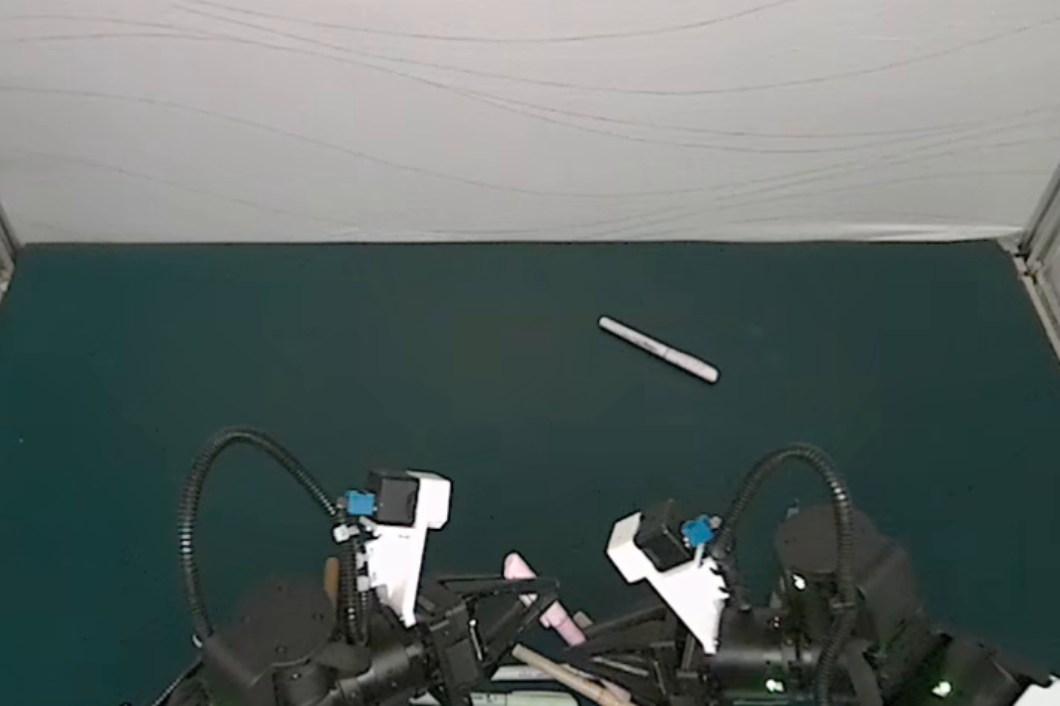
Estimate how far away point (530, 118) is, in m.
1.145
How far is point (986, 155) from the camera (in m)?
1.187
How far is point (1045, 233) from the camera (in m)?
1.243
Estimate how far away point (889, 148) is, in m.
1.188
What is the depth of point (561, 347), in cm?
116.0
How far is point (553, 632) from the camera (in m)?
0.735
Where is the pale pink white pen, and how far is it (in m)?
(662, 347), 1.150 m
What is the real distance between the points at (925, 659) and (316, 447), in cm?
38.1
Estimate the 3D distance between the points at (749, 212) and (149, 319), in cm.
67.8
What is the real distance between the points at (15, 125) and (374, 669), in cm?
77.2
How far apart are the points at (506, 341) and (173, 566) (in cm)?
64.7
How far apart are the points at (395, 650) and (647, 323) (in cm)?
59.2
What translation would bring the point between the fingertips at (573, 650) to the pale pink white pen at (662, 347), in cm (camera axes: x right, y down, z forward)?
12.7, -20.8, 40.0
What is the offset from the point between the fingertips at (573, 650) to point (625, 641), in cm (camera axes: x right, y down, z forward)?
3.0, -1.7, -4.2
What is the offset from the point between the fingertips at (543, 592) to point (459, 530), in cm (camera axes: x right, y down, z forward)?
-5.5, -5.0, -5.2
